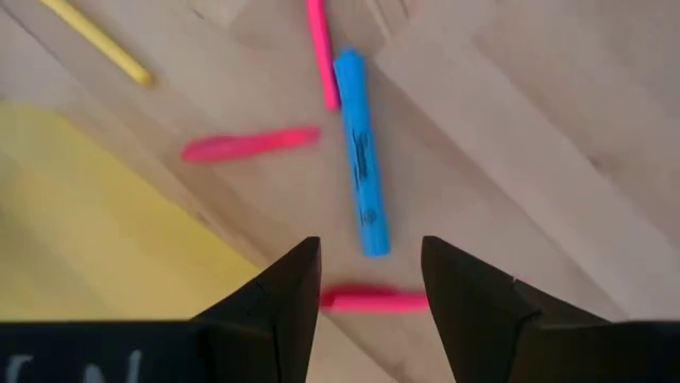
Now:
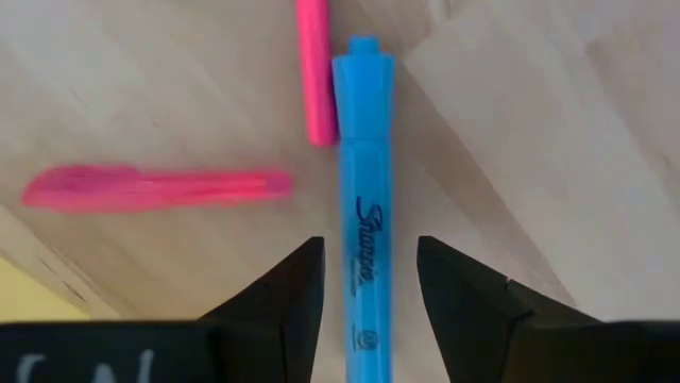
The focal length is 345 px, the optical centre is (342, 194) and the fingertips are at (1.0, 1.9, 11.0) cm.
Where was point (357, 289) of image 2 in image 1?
[359, 185]
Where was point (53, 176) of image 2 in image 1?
[193, 145]
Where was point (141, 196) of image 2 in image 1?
[238, 149]
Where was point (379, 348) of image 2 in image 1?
[378, 220]
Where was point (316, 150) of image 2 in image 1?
[330, 114]
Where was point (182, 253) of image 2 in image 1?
[259, 185]
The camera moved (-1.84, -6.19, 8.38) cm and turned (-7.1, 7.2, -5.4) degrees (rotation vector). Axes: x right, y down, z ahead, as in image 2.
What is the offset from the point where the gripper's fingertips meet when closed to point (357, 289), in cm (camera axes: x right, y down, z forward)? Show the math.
Match in image 1: (359, 185)
Lens distortion: small
Corrected for the turn = (359, 185) rotated by (7.1, -7.2, 5.4) degrees = (318, 141)
Disparity in y = 141 - 289 = -148 px
Pixels from centre = 141 - 194 = -53 px
Depth = (focal length * move down - pixels from centre * move ahead) / disparity = (345 * (-6.19) - (-53) * 8.38) / (-148) = (-2135.55 - (-444.14)) / (-148) = -1691.41 / (-148) = 11.4 cm
Right of the camera = (x - centre x) * depth / focal length = (357 - 342) * 11.4 / 345 = 0.5 cm
Down from the camera = (y - centre y) * depth / focal length = (289 - 194) * 11.4 / 345 = 3.1 cm
From the fingertips = (right, down, depth) - fingertips = (0.5, 3.1, 11.4) - (1.0, 1.9, 11.0) = (-0.5, 1.2, 0.4) cm
Is that point where the fingertips would close? maybe
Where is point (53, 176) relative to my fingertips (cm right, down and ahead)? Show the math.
Match in image 1: (193, 145)
Lens distortion: small
Corrected for the turn = (193, 145) rotated by (7.1, -7.2, 5.4) degrees = (141, 78)
Disparity in y = 78 - 176 = -98 px
Pixels from centre = 78 - 194 = -116 px
Depth = (focal length * move down - pixels from centre * move ahead) / disparity = (345 * (-6.19) - (-116) * 8.38) / (-98) = (-2135.55 - (-972.08)) / (-98) = -1163.47 / (-98) = 11.9 cm
Right of the camera ~ -10.1 cm
Down from the camera ~ -0.7 cm
From the fingertips = (right, down, depth) - fingertips = (-10.1, -0.7, 11.9) - (1.0, 1.9, 11.0) = (-11.1, -2.6, 0.9) cm
Is that point where the fingertips would close? no
